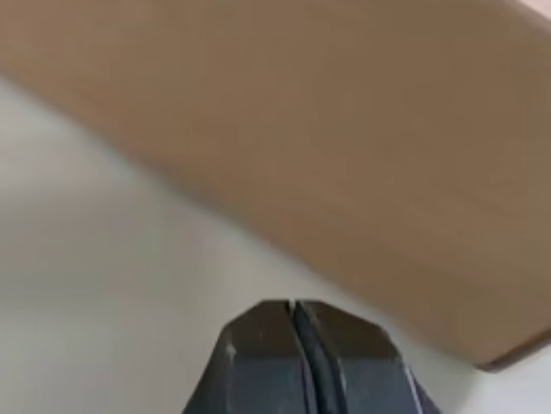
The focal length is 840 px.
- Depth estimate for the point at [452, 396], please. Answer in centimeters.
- 11.7 centimeters
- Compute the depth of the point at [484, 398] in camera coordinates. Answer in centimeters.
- 11.9 centimeters
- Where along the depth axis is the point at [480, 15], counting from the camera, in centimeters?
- 8.3 centimeters
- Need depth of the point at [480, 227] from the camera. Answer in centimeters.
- 10.2 centimeters
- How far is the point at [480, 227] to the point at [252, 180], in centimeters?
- 3.0 centimeters
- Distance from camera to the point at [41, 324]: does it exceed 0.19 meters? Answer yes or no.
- No
